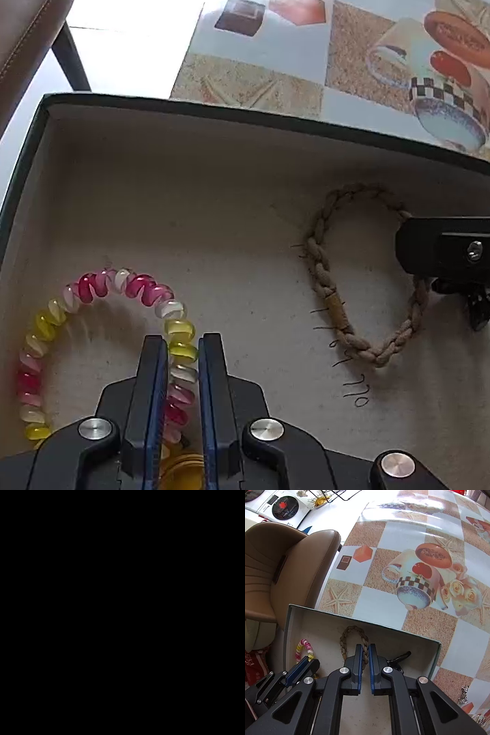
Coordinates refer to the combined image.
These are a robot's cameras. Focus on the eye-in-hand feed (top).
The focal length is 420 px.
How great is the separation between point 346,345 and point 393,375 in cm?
2.3

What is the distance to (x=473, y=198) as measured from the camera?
158 millimetres

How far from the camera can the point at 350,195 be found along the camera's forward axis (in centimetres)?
15.9

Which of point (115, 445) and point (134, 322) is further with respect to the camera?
point (134, 322)

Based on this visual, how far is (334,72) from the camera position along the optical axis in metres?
0.185

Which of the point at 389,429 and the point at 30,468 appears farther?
the point at 389,429

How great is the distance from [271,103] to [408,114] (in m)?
0.067

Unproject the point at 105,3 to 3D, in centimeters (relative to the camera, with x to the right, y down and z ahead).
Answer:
(-32.5, -59.7, 87.4)

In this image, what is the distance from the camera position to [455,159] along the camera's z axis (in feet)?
0.464

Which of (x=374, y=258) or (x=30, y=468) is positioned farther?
(x=374, y=258)

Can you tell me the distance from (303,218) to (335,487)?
10.4 centimetres

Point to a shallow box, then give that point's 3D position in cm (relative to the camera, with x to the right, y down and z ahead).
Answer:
[17, 210], at (-7.0, -1.1, 11.7)

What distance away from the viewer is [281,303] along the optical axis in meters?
0.147

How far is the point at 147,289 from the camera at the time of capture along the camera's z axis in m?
0.134

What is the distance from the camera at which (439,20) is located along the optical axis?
208mm

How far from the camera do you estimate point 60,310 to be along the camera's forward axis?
133 millimetres

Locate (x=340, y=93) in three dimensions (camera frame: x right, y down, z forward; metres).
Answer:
(0.046, -0.069, 0.182)

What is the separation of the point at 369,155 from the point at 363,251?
0.036 m

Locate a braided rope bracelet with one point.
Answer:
[324, 292]
